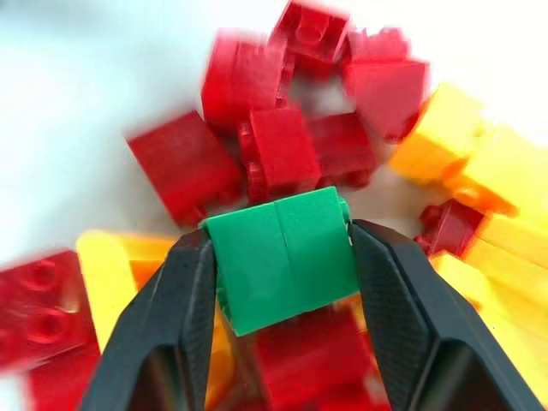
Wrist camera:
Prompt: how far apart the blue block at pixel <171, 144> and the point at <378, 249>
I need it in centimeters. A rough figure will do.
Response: I can't find the blue block in this picture.

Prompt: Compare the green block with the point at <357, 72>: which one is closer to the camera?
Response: The green block, I think.

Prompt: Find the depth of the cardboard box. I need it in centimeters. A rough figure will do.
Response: I can't spot any cardboard box.

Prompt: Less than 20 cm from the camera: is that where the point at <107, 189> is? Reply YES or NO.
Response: YES

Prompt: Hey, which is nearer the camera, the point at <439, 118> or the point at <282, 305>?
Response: I'd say the point at <282, 305>.

